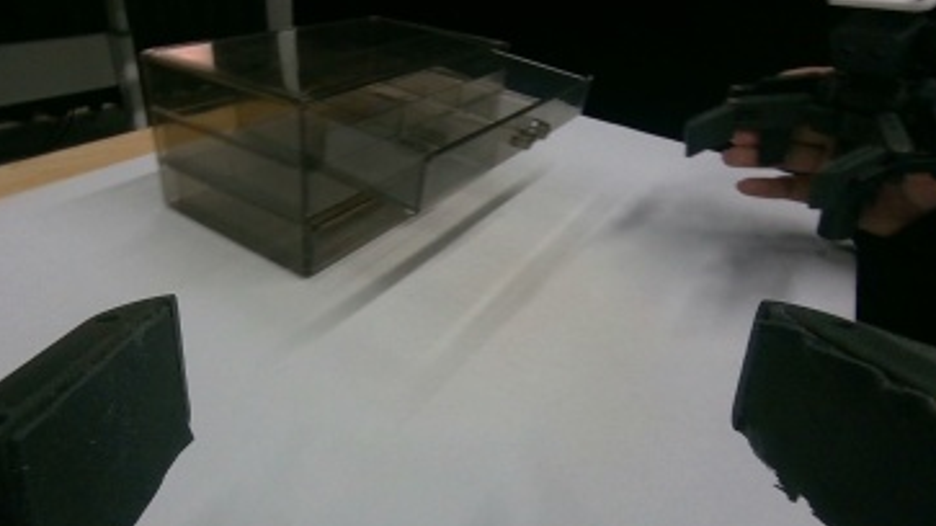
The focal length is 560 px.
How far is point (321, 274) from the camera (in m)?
0.34
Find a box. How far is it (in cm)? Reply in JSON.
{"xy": [326, 122], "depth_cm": 27.8}
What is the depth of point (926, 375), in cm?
6.2
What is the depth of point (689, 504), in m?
0.23
